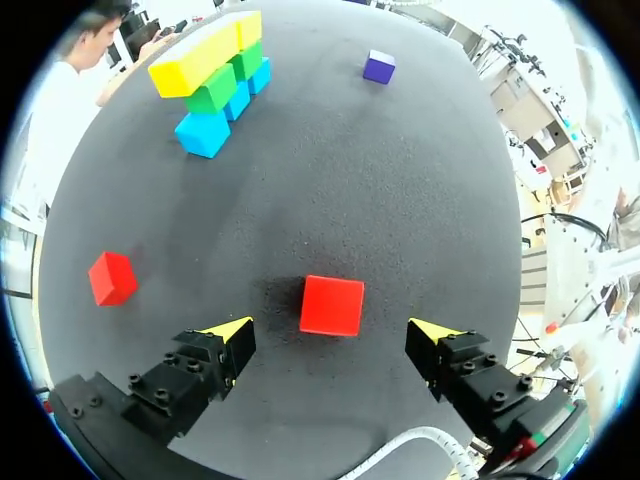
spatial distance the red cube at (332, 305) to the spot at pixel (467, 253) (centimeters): 13.2
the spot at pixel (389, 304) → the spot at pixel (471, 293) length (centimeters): 8.2
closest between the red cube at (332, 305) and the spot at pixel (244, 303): red cube at (332, 305)
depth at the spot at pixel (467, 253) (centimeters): 15.6
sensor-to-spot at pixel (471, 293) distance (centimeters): 14.9
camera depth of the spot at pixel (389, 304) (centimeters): 13.7
